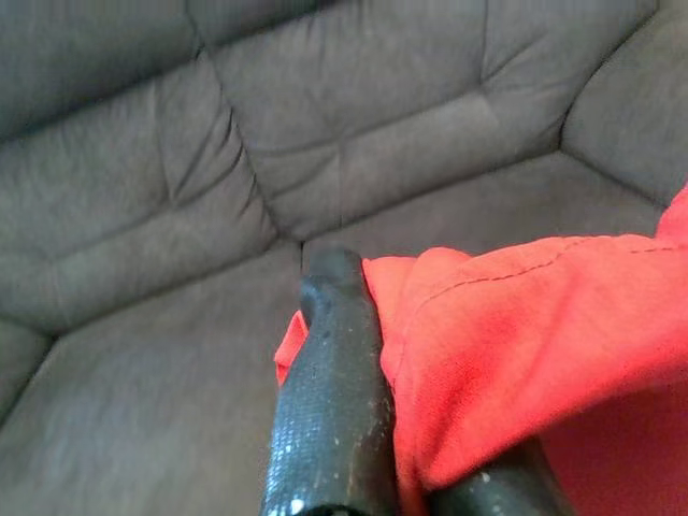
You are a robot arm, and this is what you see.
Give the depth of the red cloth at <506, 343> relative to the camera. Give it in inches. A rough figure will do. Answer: around 2in
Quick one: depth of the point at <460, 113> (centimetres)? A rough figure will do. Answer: around 64cm
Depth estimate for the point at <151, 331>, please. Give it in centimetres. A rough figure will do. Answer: around 64cm
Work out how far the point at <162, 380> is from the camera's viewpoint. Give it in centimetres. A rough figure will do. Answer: around 55cm
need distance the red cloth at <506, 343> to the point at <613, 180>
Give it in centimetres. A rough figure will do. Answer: around 62cm
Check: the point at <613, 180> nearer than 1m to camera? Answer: yes
